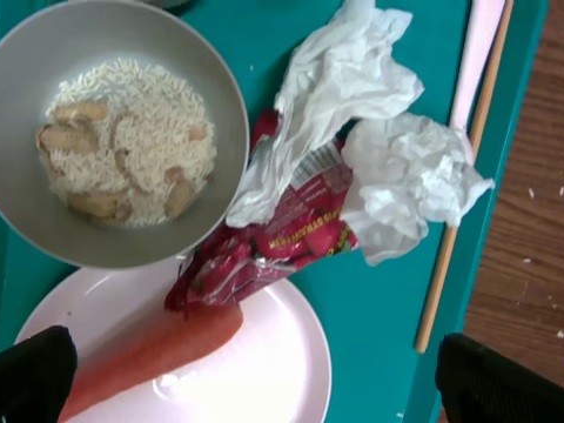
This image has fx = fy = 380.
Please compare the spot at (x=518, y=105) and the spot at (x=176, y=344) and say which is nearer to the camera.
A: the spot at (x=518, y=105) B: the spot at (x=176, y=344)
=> B: the spot at (x=176, y=344)
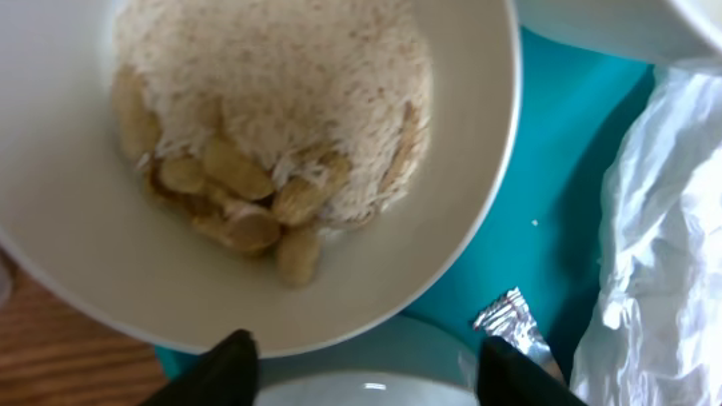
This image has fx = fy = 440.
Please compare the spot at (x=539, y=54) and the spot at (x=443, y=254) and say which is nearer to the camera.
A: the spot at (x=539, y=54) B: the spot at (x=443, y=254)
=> B: the spot at (x=443, y=254)
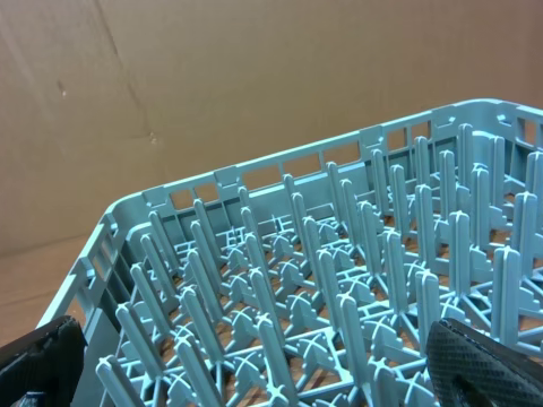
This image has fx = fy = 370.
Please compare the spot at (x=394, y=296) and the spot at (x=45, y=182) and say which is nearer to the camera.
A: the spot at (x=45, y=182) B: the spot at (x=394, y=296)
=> B: the spot at (x=394, y=296)
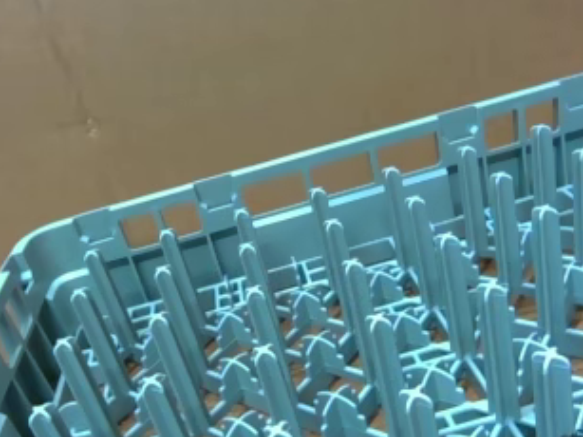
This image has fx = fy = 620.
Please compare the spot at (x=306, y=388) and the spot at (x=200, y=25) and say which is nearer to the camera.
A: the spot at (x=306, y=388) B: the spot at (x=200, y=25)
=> A: the spot at (x=306, y=388)
